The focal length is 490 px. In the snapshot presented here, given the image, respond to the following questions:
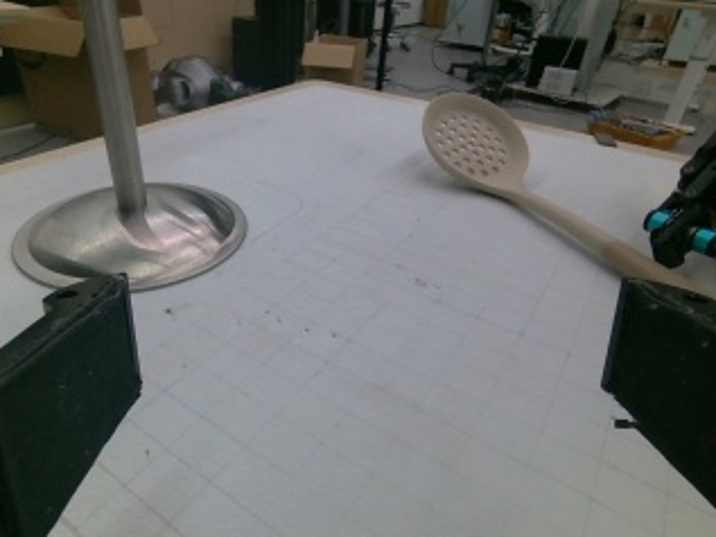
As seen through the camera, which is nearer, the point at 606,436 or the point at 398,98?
the point at 606,436

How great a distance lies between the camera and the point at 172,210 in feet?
1.074

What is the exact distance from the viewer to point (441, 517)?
0.179 metres

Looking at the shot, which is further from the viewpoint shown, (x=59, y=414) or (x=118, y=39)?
(x=118, y=39)

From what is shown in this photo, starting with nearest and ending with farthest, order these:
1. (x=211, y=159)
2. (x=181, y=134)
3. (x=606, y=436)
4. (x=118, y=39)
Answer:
(x=606, y=436), (x=118, y=39), (x=211, y=159), (x=181, y=134)

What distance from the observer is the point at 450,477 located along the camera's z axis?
0.193 meters

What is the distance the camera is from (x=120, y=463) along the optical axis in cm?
18.0

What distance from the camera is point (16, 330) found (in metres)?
0.233

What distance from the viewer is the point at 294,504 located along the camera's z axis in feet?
0.577

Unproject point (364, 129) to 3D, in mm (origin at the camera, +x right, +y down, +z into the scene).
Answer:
(7, -156, 551)

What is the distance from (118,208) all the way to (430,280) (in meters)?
0.209

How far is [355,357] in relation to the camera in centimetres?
24.4

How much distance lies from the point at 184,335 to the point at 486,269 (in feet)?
0.632

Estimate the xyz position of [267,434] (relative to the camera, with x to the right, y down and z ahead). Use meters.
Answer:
(-0.037, 0.068, 0.200)

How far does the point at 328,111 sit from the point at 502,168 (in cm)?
25.3

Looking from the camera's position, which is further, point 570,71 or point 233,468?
point 570,71

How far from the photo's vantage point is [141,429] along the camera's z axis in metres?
0.194

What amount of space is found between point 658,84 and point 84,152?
3.746m

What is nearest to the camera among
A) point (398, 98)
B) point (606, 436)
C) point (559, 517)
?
point (559, 517)

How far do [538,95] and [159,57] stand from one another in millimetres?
2334

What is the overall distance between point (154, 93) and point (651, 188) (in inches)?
85.39

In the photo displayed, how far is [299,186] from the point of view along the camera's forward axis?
0.408 metres

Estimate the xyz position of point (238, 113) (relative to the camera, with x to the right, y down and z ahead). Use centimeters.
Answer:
(-14.2, -18.3, 57.1)
